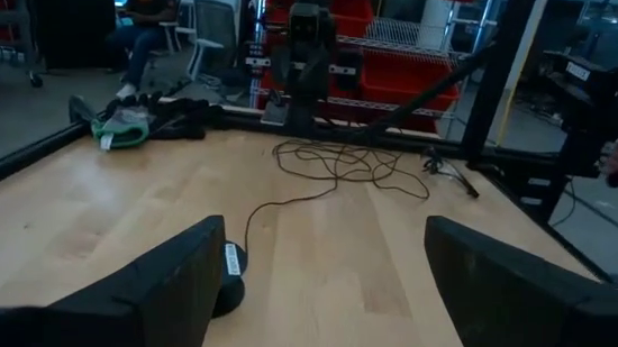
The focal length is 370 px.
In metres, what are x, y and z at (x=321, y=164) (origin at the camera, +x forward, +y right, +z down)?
(0.627, 0.022, -0.015)

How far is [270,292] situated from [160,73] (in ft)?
13.378

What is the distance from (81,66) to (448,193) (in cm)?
409.6

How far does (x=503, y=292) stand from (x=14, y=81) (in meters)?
4.726

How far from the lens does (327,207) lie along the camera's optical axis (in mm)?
489

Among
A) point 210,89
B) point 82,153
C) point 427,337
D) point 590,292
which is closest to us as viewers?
point 590,292

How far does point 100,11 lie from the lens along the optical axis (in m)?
3.504

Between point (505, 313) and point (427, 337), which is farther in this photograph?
point (427, 337)

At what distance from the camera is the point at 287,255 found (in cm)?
38.0

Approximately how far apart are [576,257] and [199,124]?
629 millimetres

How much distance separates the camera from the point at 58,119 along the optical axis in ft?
9.229

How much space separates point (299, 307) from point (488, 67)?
0.605 metres

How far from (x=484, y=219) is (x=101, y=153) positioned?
57.5cm

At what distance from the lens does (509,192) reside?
626mm

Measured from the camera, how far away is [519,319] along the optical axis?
0.071m

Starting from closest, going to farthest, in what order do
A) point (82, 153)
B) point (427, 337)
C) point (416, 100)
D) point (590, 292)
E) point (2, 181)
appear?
point (590, 292) < point (427, 337) < point (2, 181) < point (82, 153) < point (416, 100)

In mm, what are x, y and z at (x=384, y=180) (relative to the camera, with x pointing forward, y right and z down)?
(603, 124, 11)

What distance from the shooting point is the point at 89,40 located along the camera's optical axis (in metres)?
3.539

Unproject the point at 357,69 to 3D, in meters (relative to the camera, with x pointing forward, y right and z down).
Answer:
(0.557, 0.074, -0.160)

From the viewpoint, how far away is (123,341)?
0.053 meters

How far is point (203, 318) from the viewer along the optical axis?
87 millimetres

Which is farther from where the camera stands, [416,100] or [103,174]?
[416,100]

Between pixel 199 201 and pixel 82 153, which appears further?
pixel 82 153
